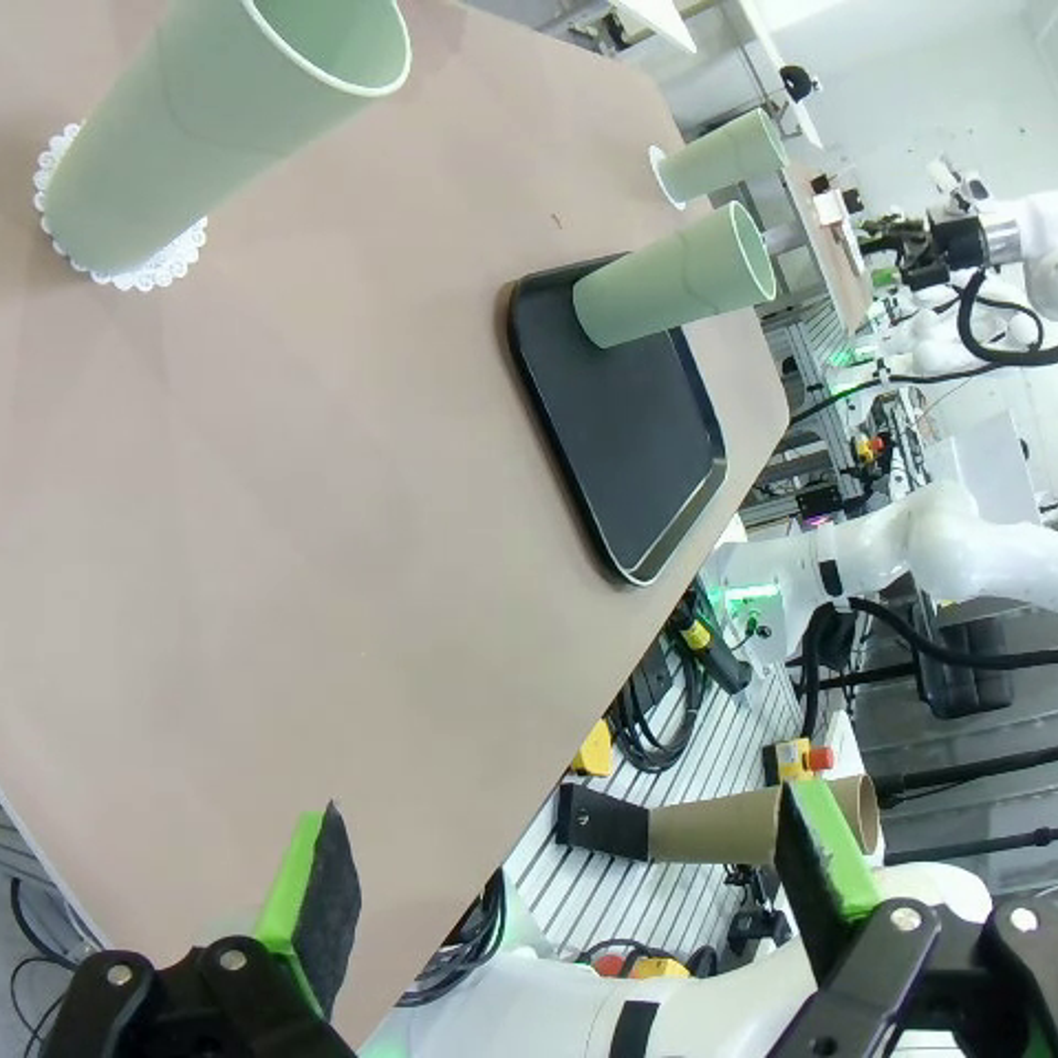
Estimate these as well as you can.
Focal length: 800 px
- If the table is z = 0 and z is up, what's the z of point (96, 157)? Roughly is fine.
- Its height is 6 cm.
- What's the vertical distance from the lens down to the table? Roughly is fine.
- The camera is at 30 cm.
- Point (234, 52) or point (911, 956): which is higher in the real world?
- Point (911, 956) is higher.
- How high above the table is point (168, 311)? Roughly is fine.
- Its height is 0 cm.
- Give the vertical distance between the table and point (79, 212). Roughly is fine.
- Its height is 3 cm.
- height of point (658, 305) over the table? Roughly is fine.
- It's 8 cm up.
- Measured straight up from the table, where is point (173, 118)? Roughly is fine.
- Its height is 11 cm.
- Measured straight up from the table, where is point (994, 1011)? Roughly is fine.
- It's 29 cm up.
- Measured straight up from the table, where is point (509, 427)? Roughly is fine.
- It's 0 cm up.
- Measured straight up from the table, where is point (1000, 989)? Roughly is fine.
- It's 29 cm up.
